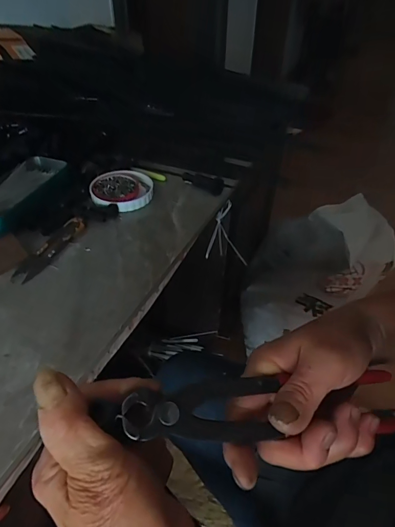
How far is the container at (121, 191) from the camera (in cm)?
54.9
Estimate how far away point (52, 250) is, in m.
0.45
